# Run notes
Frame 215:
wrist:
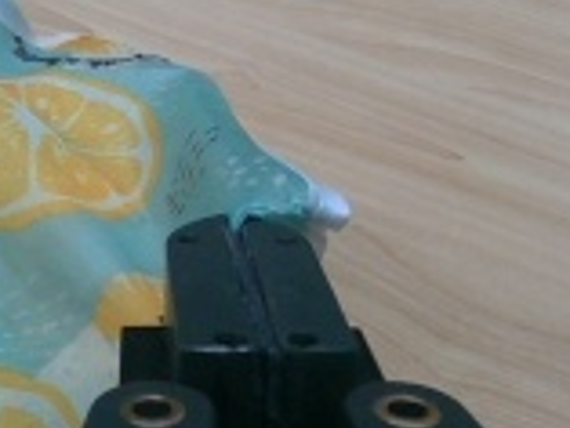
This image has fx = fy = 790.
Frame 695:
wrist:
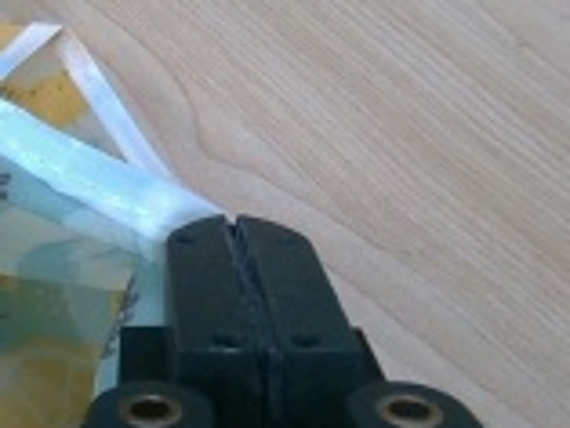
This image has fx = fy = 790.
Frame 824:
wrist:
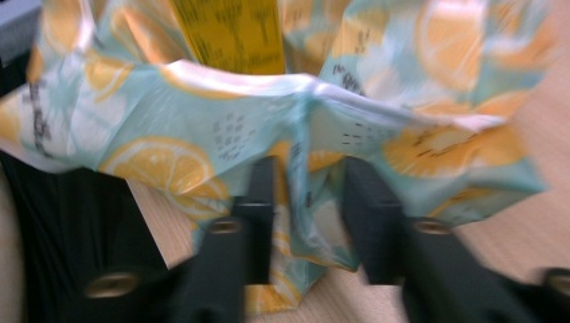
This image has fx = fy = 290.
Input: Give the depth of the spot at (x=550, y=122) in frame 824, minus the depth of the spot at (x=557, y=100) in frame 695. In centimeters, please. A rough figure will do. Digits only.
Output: -9
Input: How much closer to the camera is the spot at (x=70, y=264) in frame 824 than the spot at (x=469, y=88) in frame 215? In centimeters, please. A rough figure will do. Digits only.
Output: 16
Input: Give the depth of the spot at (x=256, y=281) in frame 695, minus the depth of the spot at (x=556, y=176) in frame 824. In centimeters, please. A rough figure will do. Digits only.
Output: -4
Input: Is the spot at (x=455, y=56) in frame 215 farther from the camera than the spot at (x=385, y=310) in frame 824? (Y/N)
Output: Y.
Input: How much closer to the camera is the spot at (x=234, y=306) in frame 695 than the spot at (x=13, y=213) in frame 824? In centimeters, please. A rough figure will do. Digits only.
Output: 12
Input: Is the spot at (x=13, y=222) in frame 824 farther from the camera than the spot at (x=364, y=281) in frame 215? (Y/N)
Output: N.
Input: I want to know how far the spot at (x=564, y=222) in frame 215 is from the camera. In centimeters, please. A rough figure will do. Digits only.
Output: 32
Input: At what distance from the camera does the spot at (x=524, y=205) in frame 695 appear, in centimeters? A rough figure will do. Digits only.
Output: 22
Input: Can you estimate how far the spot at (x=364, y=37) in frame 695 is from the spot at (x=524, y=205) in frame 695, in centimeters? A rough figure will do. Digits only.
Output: 7
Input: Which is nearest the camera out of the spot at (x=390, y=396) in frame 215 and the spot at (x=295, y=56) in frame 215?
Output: spot at (x=390, y=396) in frame 215
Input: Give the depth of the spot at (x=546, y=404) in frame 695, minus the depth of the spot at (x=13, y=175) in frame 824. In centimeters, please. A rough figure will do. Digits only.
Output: -4
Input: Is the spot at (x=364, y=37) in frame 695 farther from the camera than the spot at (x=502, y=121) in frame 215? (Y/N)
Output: N.
